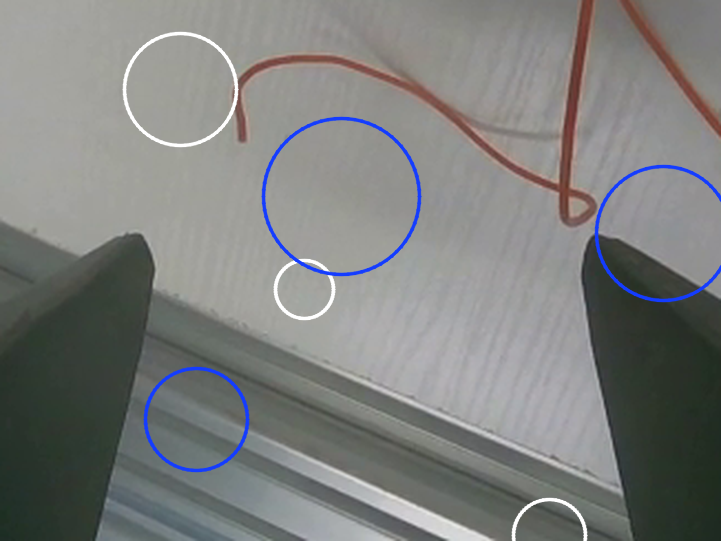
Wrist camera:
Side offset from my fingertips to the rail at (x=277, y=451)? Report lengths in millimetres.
32 mm left
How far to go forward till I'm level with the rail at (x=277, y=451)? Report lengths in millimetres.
roughly 28 mm
